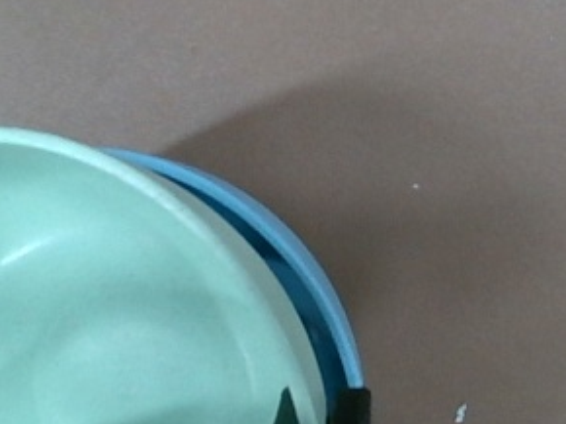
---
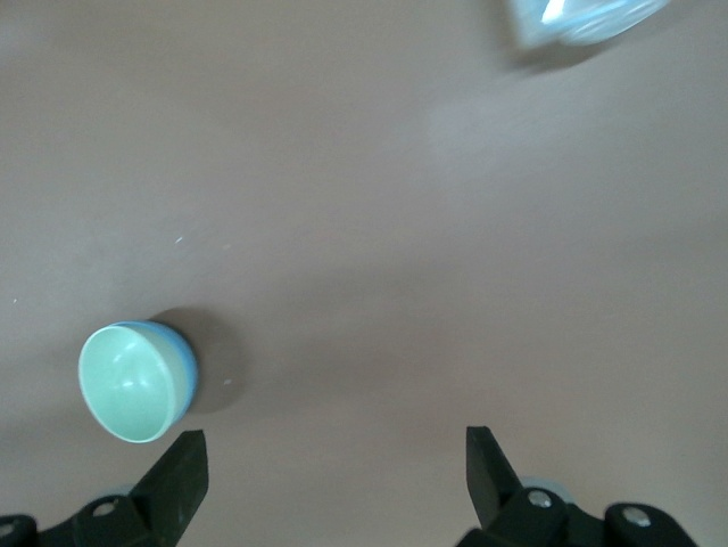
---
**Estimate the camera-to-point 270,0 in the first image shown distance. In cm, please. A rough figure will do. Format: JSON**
{"estimate_cm": 22}

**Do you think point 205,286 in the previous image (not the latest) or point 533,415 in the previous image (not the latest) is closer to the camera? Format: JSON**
{"estimate": "point 205,286 in the previous image (not the latest)"}

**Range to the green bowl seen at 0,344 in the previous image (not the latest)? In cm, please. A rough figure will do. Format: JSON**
{"estimate_cm": 20}

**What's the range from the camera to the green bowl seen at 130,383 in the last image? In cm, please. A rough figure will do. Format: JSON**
{"estimate_cm": 52}

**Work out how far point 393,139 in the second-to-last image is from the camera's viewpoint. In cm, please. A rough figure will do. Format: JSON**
{"estimate_cm": 22}

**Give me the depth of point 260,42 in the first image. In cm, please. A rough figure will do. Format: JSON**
{"estimate_cm": 22}

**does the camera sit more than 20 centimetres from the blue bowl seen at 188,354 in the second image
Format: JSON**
{"estimate": true}

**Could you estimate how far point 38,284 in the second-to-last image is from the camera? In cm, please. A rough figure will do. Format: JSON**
{"estimate_cm": 19}

